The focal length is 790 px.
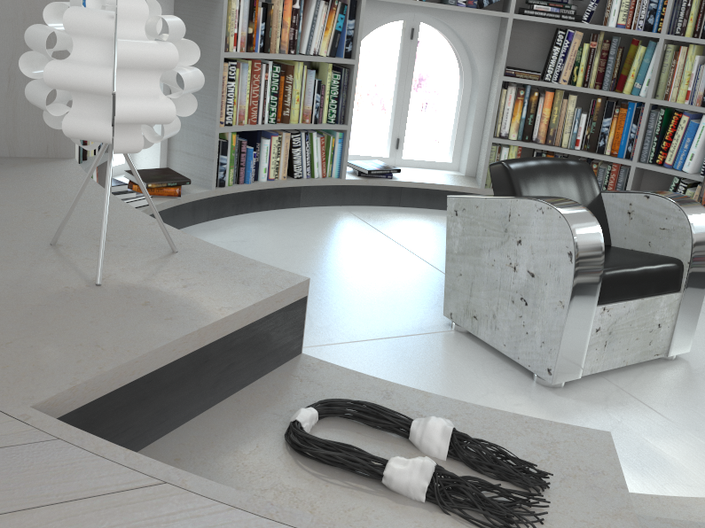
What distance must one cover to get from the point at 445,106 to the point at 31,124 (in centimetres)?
3095

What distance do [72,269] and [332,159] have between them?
3388mm

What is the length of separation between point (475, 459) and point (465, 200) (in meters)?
1.88

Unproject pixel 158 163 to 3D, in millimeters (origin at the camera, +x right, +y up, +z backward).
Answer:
(-1065, 554, -4361)

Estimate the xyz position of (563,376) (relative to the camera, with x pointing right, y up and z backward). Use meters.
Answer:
(0.76, -0.41, -2.81)

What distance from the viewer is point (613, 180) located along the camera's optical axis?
4.87m

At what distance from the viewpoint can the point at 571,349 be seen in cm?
278

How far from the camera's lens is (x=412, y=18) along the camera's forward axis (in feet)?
16.7

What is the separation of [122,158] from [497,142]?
37.4ft

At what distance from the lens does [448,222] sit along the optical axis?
322 centimetres

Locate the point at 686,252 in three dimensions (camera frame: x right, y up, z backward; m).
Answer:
(1.31, 0.04, -3.02)

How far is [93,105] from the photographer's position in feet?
4.70

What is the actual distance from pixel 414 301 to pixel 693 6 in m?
2.53

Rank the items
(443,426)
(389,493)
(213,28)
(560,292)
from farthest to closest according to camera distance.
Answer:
(213,28) > (560,292) > (443,426) > (389,493)

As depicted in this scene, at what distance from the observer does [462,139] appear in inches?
215

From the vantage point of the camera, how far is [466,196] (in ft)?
10.2

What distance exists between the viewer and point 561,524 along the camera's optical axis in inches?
48.6

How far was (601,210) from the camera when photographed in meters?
3.33

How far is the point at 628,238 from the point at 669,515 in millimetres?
1598

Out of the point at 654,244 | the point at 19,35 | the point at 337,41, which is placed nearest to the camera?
the point at 19,35

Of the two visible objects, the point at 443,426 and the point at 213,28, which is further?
the point at 213,28

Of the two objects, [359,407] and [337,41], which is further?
[337,41]

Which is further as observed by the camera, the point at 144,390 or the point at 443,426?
the point at 443,426
